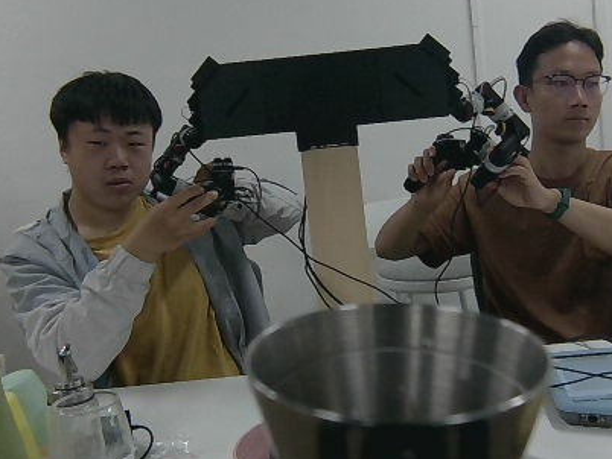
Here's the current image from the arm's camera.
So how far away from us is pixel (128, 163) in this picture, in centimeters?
125.7 cm
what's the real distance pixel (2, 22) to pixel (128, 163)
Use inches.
57.6 in
